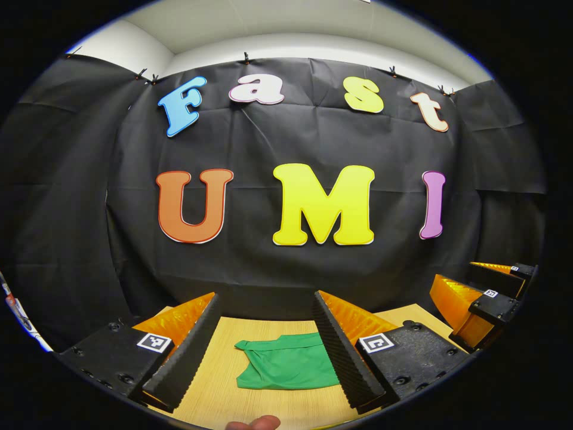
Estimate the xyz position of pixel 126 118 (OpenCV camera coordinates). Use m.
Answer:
(-0.712, -0.515, 0.524)

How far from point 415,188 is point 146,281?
3.623 feet

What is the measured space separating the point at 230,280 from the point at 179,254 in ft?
0.665

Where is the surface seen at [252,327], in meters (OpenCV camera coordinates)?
(-0.107, 0.435, 0.538)

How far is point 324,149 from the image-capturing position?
601mm

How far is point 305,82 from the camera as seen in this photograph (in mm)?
608

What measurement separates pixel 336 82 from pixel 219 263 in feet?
3.069

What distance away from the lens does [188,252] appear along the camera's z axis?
1.866 ft

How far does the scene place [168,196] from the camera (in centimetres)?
57.0

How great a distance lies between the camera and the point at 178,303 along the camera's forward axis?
570mm

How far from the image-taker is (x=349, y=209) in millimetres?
594

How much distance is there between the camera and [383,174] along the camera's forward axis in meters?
0.608

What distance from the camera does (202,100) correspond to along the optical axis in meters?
0.586

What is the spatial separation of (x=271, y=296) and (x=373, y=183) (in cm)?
55.7
